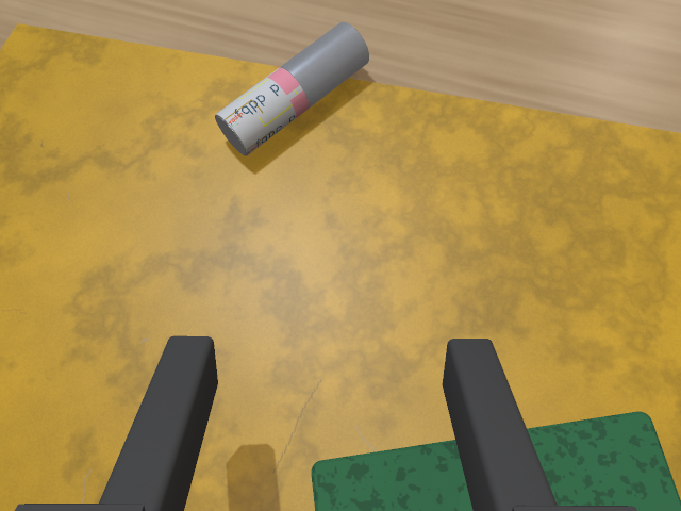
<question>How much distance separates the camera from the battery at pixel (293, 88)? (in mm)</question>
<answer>239 millimetres.</answer>
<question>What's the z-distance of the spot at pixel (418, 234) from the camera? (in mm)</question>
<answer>228 millimetres.</answer>
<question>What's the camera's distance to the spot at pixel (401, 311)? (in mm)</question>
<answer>215 millimetres.</answer>
